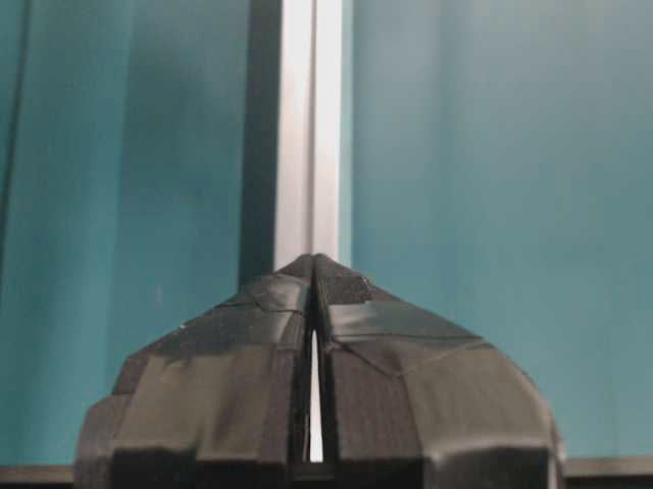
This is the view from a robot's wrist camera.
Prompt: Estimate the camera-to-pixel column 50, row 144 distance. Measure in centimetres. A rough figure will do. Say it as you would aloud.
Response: Thirty-seven centimetres.

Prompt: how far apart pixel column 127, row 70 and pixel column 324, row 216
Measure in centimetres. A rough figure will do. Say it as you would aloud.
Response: Sixteen centimetres.

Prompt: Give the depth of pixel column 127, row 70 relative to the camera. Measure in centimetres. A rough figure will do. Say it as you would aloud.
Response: Thirty-eight centimetres.

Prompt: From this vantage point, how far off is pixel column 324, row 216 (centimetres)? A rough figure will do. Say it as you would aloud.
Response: Thirty-two centimetres.

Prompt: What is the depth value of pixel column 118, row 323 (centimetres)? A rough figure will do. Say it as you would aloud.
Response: Thirty-five centimetres.

